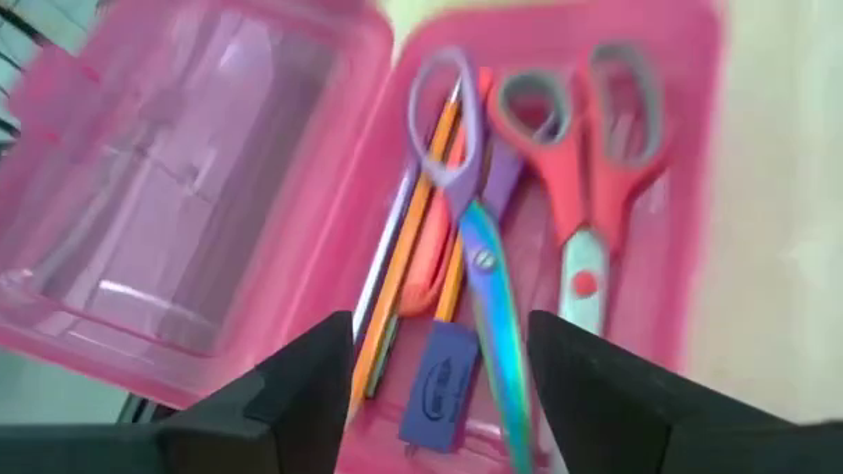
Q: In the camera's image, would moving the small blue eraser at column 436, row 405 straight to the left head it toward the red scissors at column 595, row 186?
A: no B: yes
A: A: no
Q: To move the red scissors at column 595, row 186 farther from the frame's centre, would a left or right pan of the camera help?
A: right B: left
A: B: left
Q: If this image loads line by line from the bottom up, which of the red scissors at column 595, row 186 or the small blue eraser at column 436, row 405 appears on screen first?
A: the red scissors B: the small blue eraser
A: B: the small blue eraser
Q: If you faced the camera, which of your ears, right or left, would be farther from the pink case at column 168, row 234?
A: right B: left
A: B: left
